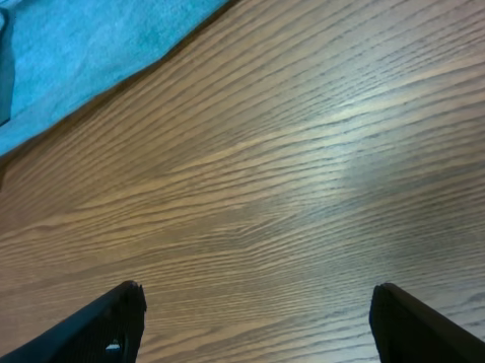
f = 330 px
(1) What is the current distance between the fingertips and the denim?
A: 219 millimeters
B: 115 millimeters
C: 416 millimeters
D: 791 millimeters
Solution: C
